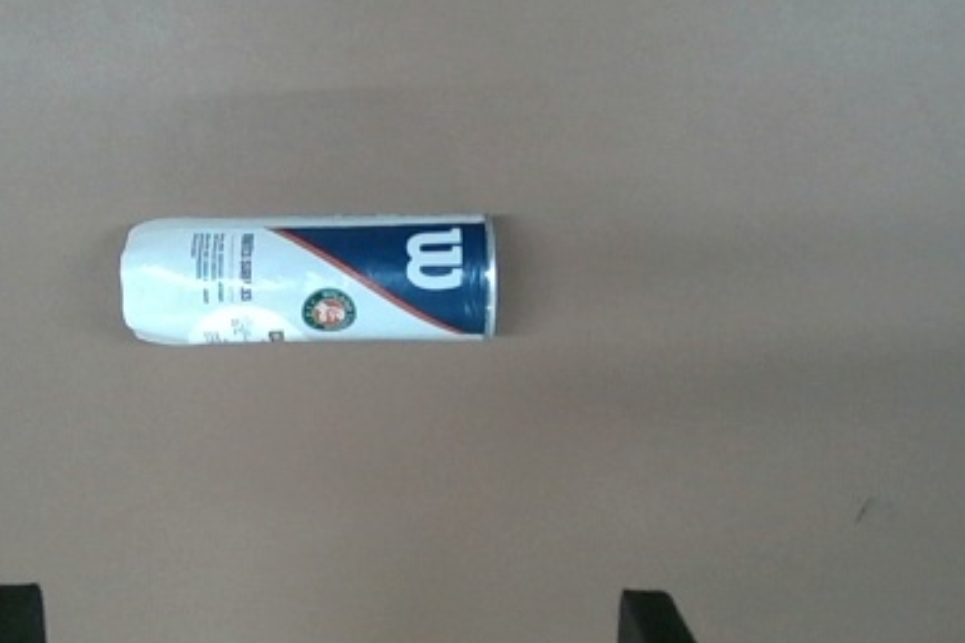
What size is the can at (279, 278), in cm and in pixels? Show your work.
Real span ≈ 20.8 cm
Endpoints: (121, 281), (496, 276)
Span in pixels = sqrt((496 - 121)^2 + (281 - 276)^2) = 375 px
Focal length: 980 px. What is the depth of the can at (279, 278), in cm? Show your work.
Depth = focal length * real span / span in pixels = 980 * 20.8 / 375 = 54.4 cm
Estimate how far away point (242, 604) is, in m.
0.655
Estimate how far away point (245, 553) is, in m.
0.649
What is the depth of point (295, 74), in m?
0.597
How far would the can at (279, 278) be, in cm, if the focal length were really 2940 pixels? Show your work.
Depth = focal length * real span / span in pixels = 2940 * 20.8 / 375 = 163.1 cm
